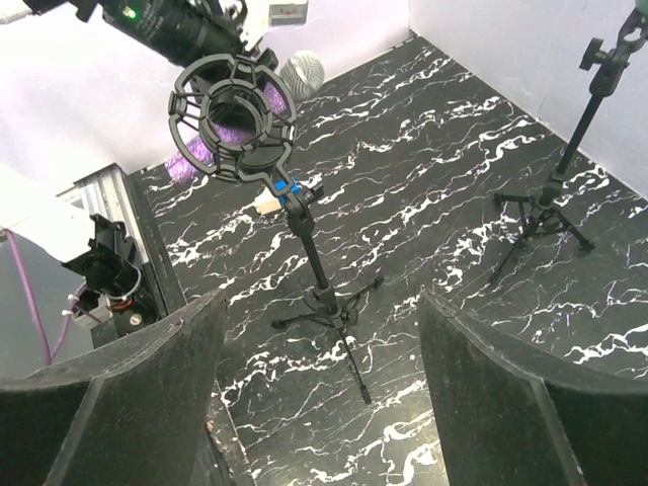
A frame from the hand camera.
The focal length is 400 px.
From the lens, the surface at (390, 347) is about 558 mm away.
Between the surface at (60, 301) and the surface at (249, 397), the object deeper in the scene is the surface at (60, 301).
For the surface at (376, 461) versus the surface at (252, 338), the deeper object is the surface at (252, 338).
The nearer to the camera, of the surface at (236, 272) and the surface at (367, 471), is the surface at (367, 471).
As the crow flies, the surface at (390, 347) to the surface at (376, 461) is 145 mm.
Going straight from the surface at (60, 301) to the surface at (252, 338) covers 370 mm.
